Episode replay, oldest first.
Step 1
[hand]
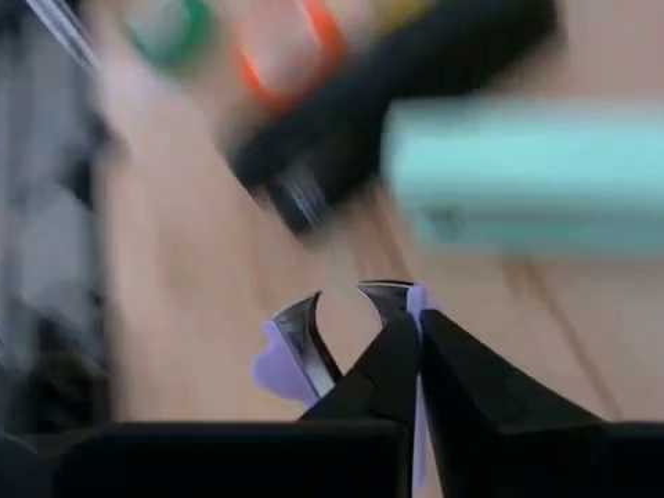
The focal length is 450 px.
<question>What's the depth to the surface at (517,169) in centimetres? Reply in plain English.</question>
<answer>The distance from the camera to the surface at (517,169) is 13.4cm.</answer>
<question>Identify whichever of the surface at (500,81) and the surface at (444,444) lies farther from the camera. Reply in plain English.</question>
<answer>For the surface at (500,81) versus the surface at (444,444), the deeper object is the surface at (500,81).</answer>
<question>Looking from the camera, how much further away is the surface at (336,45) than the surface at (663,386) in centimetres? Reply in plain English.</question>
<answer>The distance from the camera to the surface at (336,45) exceeds that to the surface at (663,386) by 10.2cm.</answer>
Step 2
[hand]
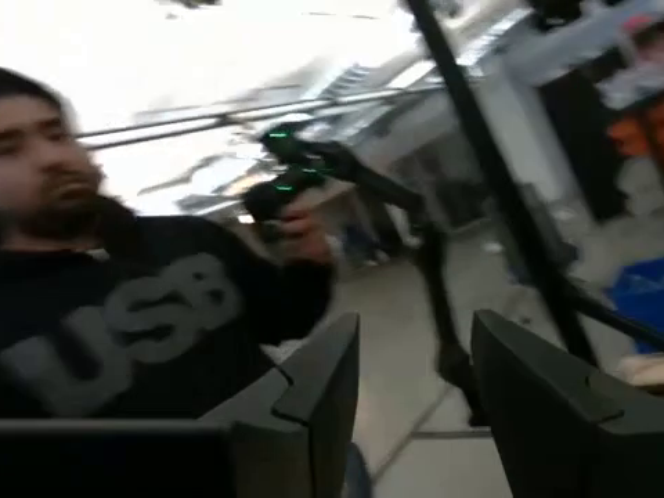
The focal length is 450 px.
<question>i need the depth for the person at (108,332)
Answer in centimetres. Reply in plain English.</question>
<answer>Measured from the camera, the person at (108,332) is 58.8cm away.</answer>
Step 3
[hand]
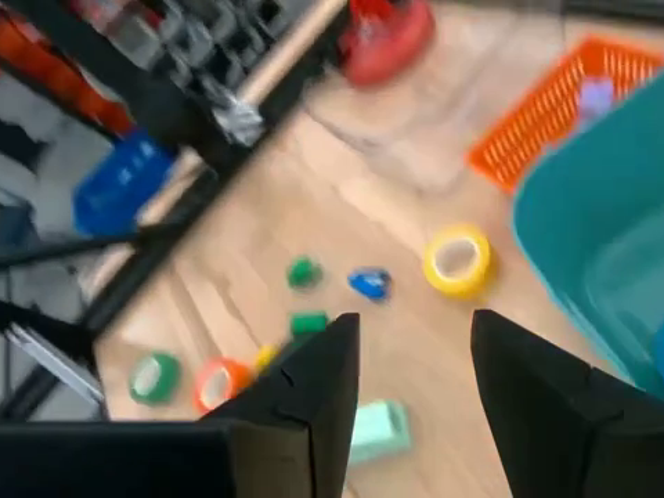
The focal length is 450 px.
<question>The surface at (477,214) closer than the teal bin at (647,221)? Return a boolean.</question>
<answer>False</answer>
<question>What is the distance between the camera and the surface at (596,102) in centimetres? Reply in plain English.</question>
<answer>The surface at (596,102) sits 34.9cm from the camera.</answer>
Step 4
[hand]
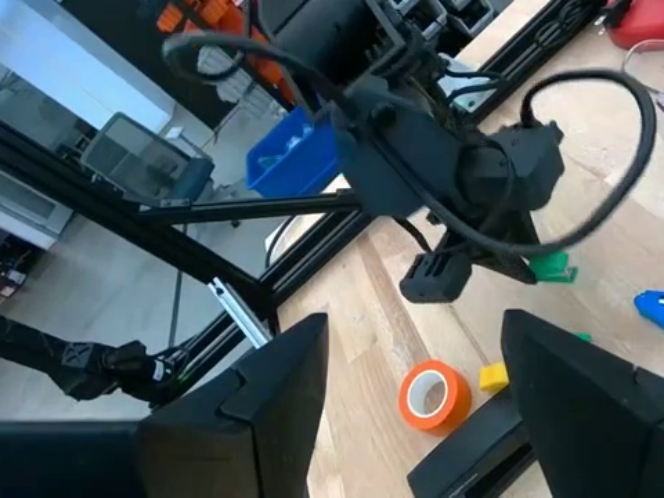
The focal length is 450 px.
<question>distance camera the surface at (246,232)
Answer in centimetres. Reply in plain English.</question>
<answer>The estimated depth of the surface at (246,232) from the camera is 302.4cm.</answer>
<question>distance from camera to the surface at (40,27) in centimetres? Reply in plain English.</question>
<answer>The surface at (40,27) lies at roughly 414.7cm from the camera.</answer>
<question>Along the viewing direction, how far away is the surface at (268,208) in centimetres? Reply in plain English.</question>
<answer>Looking through the camera, the surface at (268,208) is about 58.7cm away.</answer>
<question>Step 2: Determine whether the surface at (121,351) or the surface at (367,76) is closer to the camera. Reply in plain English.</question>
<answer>Comparing the surface at (121,351) with the surface at (367,76), the nearer to the camera is the surface at (121,351).</answer>
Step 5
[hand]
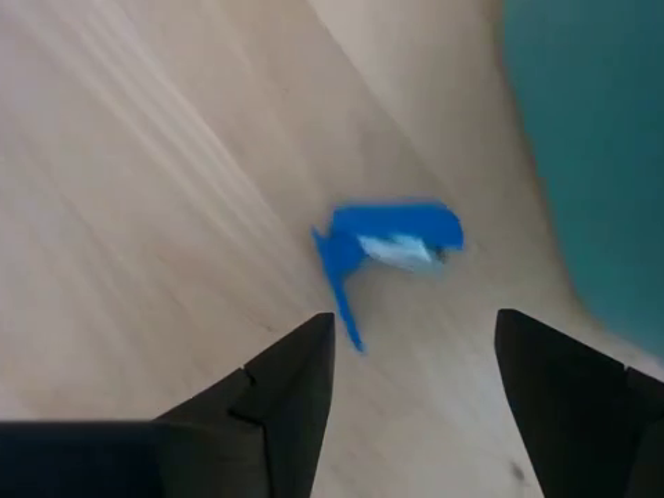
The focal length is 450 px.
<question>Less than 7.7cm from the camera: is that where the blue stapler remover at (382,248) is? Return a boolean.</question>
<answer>False</answer>
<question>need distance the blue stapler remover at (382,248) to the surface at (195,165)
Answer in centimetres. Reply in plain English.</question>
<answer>Between the blue stapler remover at (382,248) and the surface at (195,165), the distance is 6.1cm.</answer>
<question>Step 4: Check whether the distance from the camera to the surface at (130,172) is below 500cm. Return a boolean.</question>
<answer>True</answer>
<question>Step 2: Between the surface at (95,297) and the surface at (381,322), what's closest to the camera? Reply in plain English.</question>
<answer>The surface at (95,297) and the surface at (381,322) differ in depth, and the closer of them is the surface at (95,297).</answer>
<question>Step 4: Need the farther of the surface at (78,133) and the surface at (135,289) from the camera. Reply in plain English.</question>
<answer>Depth comparison of the surface at (78,133) and the surface at (135,289): the farther is the surface at (78,133).</answer>
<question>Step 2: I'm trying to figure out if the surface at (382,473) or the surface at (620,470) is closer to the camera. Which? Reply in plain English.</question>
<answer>Of the surface at (382,473) and the surface at (620,470), nearest the camera position is the surface at (620,470).</answer>
